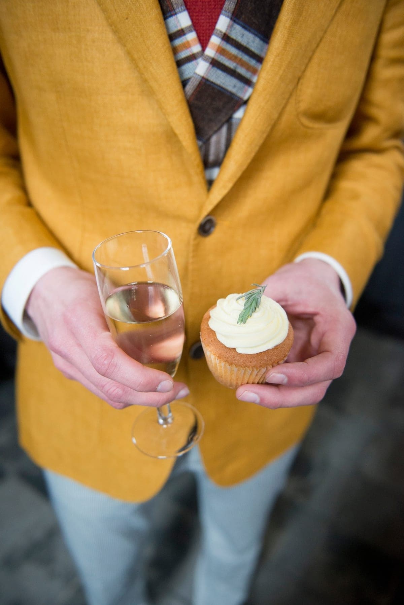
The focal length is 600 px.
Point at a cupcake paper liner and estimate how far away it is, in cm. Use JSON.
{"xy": [235, 371], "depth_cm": 46.9}
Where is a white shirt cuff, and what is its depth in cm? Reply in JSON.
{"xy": [334, 267], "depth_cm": 53.0}
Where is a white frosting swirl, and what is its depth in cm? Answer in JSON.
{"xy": [253, 328], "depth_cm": 44.7}
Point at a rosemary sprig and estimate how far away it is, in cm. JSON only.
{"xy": [250, 302], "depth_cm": 43.7}
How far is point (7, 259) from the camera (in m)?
0.50
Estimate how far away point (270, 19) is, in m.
0.45
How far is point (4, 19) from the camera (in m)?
0.45
